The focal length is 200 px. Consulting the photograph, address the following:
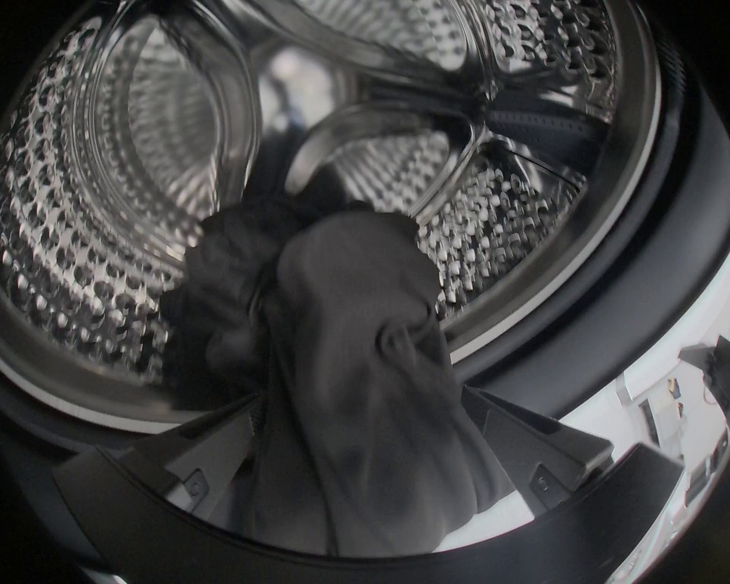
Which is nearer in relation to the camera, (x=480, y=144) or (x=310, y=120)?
(x=310, y=120)

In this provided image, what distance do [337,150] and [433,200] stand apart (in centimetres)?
18.5

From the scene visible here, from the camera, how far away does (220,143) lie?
0.127 metres

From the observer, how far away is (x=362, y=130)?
0.170m

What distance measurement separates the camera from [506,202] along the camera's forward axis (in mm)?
210

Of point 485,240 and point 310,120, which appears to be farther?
point 485,240

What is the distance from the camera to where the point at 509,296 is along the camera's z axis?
130 mm

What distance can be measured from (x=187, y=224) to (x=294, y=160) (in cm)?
17.2

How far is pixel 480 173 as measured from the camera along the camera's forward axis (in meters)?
0.235

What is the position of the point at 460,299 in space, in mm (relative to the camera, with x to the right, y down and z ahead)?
(123, 10, 239)

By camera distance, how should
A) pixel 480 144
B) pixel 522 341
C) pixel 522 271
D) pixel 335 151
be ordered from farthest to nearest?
1. pixel 480 144
2. pixel 335 151
3. pixel 522 271
4. pixel 522 341

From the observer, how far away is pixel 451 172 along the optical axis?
0.872ft

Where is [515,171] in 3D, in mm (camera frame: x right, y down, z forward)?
(197, -157, 193)

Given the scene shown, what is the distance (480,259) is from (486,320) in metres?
0.139

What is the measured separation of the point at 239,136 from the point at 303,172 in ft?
0.233

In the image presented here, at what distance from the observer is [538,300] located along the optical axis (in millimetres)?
104

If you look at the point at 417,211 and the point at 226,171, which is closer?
the point at 226,171

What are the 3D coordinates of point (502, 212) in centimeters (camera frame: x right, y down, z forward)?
(18.1, -10.4, 21.5)

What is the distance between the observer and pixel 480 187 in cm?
23.8

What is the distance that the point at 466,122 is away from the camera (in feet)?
0.663

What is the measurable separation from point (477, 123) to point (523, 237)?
17.3 cm

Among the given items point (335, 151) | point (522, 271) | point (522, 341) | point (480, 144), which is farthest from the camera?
point (480, 144)

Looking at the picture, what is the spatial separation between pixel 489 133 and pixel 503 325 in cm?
27.5
